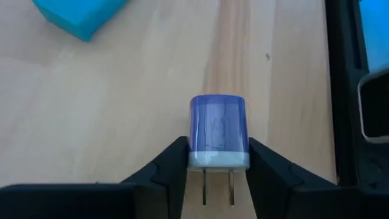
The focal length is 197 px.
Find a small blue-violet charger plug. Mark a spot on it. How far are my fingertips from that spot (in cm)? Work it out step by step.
Where the fingertips would meet: pixel (214, 146), depth ≈ 11.0 cm
Small blue-violet charger plug: pixel (217, 124), depth ≈ 9.2 cm
Forward = object depth − fingertip depth = 9.2 − 11.0 = -1.8 cm
Right of the fingertips ≈ 0.0 cm
Down from the fingertips ≈ -1.3 cm
Distance = √(forward² + right² + down²) = √((-1.8)² + 0.0² + (-1.3)²) = 2.2 cm
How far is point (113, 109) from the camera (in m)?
0.119
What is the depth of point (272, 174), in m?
0.070
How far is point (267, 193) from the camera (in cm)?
7.5
